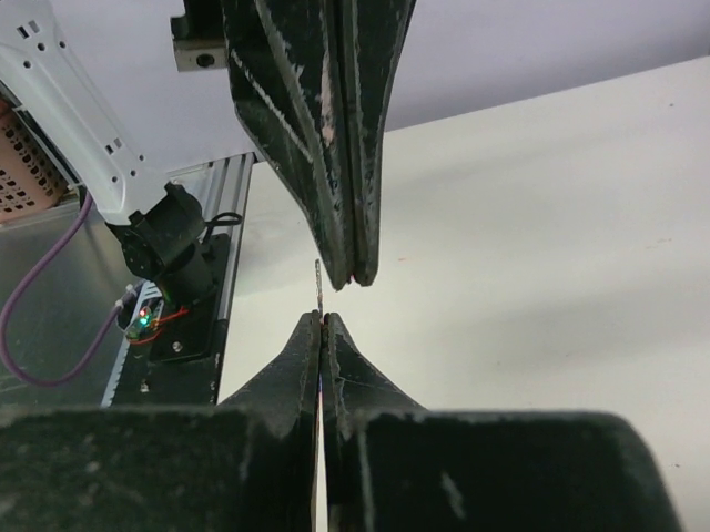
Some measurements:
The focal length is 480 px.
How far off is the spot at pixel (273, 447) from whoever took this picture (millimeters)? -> 41 mm
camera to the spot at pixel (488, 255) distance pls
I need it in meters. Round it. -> 0.53 m
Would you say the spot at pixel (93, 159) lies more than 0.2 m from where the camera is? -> Yes
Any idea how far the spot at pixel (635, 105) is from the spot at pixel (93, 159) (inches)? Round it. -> 26 in
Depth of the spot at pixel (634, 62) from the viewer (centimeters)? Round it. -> 75 cm
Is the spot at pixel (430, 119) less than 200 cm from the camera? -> Yes
